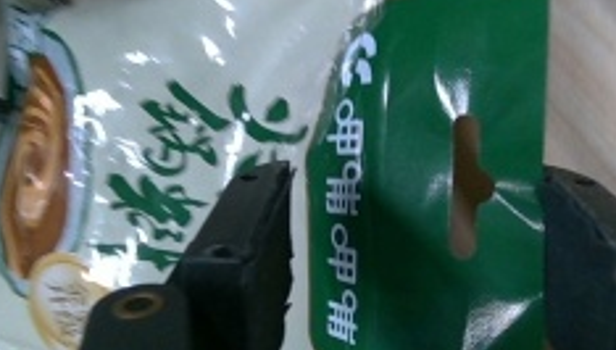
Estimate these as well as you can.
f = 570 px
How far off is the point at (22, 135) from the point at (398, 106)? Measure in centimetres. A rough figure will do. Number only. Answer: 11
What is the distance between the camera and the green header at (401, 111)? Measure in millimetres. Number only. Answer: 110
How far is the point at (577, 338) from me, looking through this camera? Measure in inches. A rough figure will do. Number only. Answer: 3
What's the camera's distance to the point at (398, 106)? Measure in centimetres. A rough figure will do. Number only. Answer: 11
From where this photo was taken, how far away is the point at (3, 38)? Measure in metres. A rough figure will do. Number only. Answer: 0.17
